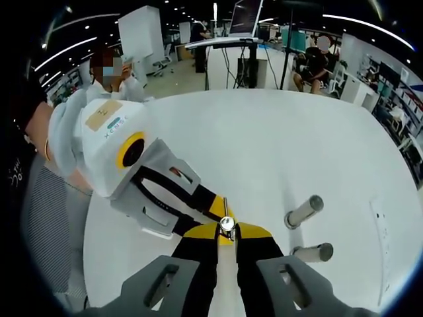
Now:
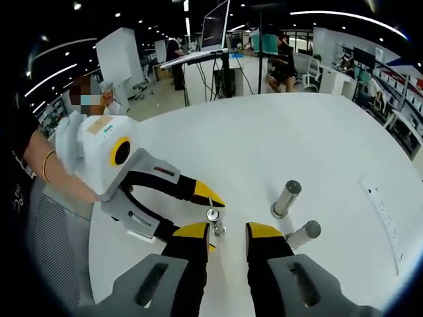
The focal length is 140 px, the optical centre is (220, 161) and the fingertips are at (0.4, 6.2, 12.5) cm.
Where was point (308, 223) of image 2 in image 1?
[323, 245]
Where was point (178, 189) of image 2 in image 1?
[193, 198]
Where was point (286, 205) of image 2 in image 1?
[302, 218]
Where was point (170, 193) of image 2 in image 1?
[186, 202]
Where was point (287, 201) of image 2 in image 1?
[306, 215]
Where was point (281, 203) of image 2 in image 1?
[298, 214]
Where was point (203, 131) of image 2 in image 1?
[223, 121]
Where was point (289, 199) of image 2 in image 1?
[307, 214]
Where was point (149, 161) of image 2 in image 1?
[165, 158]
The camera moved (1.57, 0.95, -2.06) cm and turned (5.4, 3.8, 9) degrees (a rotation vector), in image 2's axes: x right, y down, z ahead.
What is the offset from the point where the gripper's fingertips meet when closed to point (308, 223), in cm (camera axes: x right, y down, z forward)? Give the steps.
Match in image 1: (323, 245)
Lens distortion: too large to triangulate
Depth by eye ≈ 10.5 cm
Right of the camera ≈ 8.5 cm
Down from the camera ≈ 6.0 cm
Offset = (right, down, depth) - fingertips = (8.5, 6.0, 10.5) - (0.4, 6.2, 12.5) = (8.1, -0.2, -2.0) cm
Between the fingers? no
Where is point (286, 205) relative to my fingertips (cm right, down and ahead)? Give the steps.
Match in image 1: (302, 218)
Lens distortion: too large to triangulate
Depth by eye ≈ 15.2 cm
Right of the camera ≈ 8.1 cm
Down from the camera ≈ 5.4 cm
Offset = (right, down, depth) - fingertips = (8.1, 5.4, 15.2) - (0.4, 6.2, 12.5) = (7.7, -0.8, 2.7) cm
Between the fingers? no
